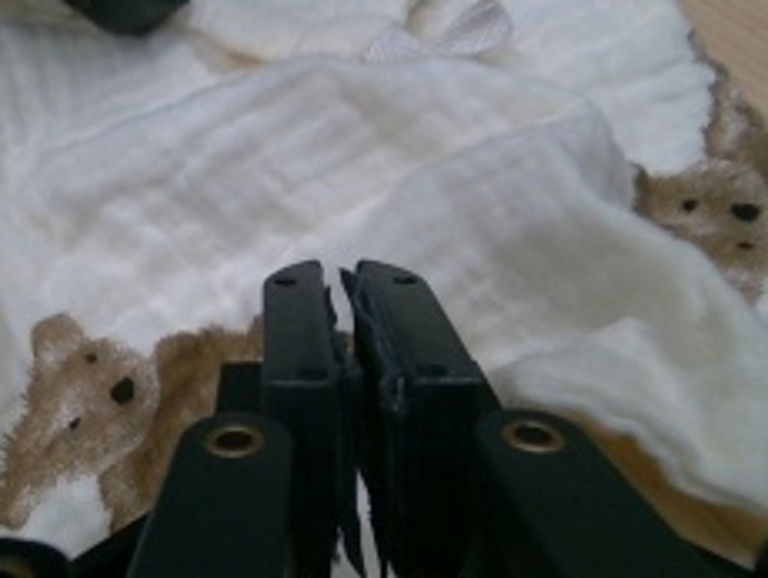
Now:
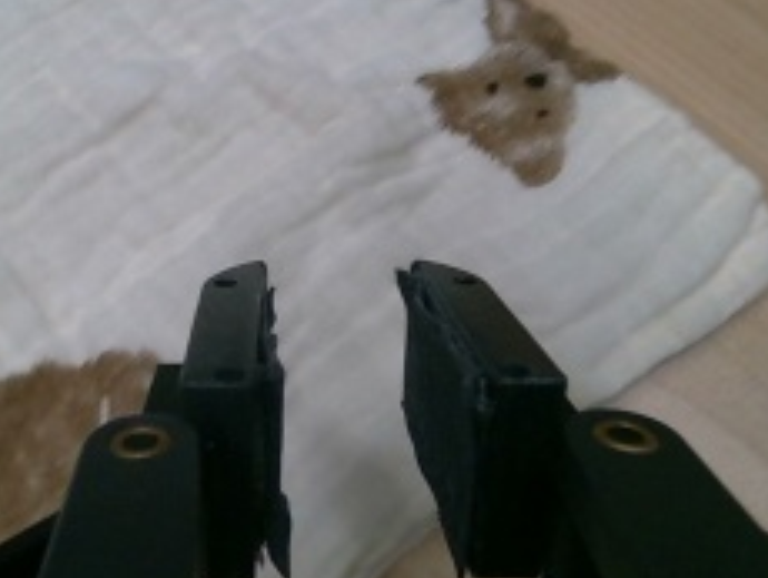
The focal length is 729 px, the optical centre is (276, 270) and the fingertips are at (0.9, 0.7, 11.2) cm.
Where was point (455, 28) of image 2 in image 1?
[665, 130]
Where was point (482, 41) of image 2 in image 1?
[693, 152]
